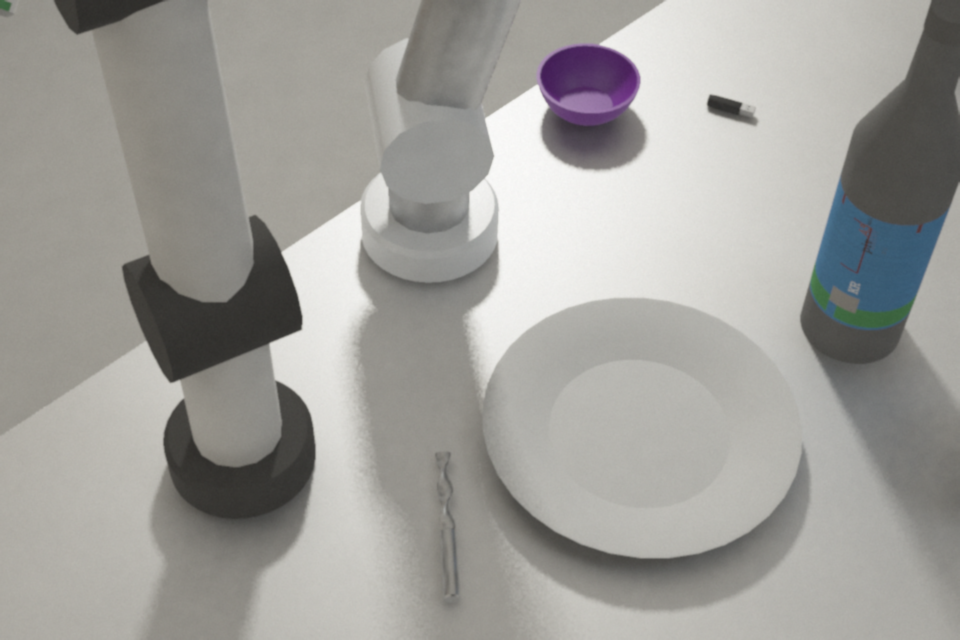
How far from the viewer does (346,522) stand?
3.282 ft

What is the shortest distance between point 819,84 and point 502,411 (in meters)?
0.464

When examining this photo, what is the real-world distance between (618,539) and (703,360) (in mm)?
172

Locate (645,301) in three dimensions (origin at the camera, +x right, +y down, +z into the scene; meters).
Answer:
(0.124, -0.014, 1.105)

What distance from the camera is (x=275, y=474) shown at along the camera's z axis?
98.2cm

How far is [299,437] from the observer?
100.2 centimetres

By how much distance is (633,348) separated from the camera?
3.581 ft

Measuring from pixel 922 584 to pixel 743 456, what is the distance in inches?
5.73

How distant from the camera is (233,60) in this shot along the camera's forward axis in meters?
2.354

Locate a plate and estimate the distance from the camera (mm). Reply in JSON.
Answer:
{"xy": [642, 427], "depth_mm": 1050}

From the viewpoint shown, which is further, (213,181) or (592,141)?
(592,141)

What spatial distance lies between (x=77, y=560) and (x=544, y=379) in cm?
34.7

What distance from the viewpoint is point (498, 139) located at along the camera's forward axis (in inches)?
48.86

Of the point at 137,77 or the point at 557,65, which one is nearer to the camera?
the point at 137,77

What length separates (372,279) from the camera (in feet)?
3.739

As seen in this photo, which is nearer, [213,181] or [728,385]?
[213,181]

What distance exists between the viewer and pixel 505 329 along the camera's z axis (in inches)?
43.70

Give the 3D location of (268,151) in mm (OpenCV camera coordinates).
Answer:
(-319, -254, 2224)
